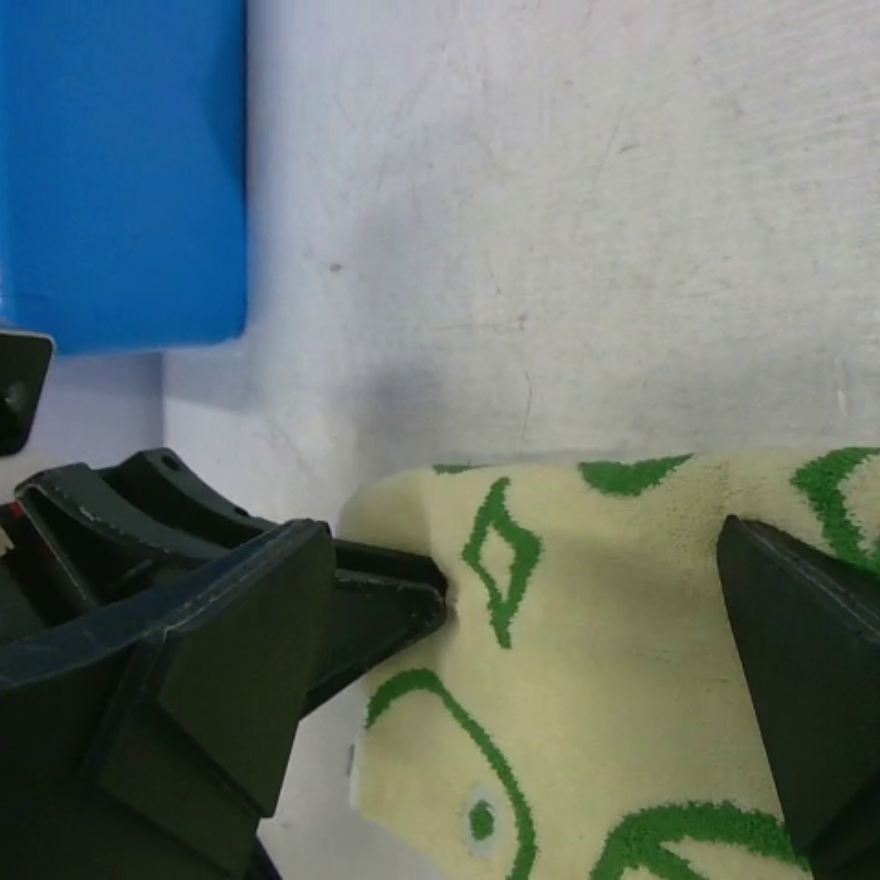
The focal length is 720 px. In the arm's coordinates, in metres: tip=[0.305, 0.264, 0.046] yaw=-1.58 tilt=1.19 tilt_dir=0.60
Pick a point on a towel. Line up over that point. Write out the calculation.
Towel: pixel (679, 624)
Spot straight below the gripper: (628, 518)
Error right in the picture ≈ 0.012 m
Error up in the picture ≈ -0.023 m
Picture right, in the arm's axes = (cos(yaw), sin(yaw)) = (cos(-1.58), sin(-1.58)) = (-0.009, -1.000)
Picture up, in the arm's axes = (-sin(yaw), cos(yaw)) = (1.000, -0.009)
Move = error right · picture right + error up · picture up = 0.012 · (-0.009, -1.000) + (-0.023) · (1.000, -0.009) = (-0.023, -0.012) m
Goal = tip + move = (0.305, 0.264) + (-0.023, -0.012) = (0.282, 0.252) m
Length of the move = √((-0.023)² + (-0.012)²) = 0.026 m
Lined up before moving (within 0.02 m)? 0.026 ≥ 0.02, so no
